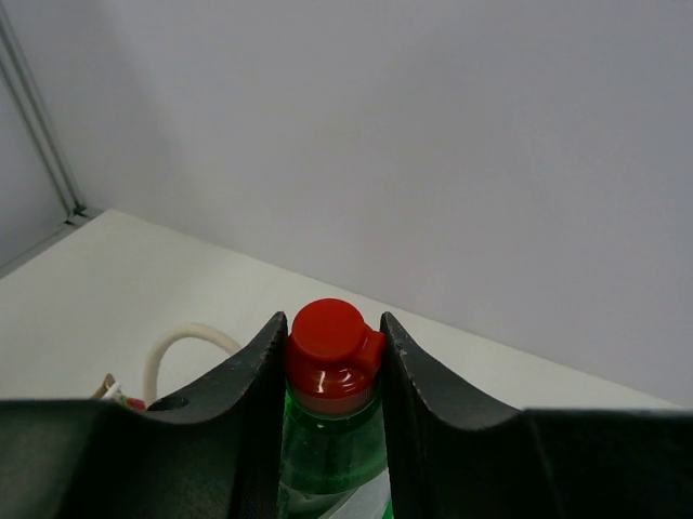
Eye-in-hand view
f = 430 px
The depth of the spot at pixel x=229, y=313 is 633 millimeters.
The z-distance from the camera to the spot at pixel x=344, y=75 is 471 millimeters.
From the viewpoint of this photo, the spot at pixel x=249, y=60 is 505 millimeters away.
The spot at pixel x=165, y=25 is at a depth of 521 millimeters.
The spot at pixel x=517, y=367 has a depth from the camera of 593 millimeters.
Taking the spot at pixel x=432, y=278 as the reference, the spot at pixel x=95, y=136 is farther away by 98 millimeters.
